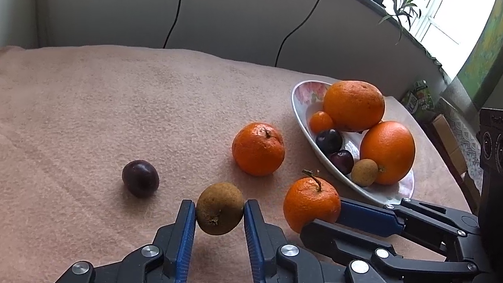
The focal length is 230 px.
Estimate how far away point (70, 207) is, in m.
0.12
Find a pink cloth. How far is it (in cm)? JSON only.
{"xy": [23, 160], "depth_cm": 12.5}
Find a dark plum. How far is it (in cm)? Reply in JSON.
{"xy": [141, 178], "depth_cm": 13.5}
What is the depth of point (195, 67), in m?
0.26
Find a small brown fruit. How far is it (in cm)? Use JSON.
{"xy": [219, 212], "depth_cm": 11.7}
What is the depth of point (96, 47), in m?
0.24
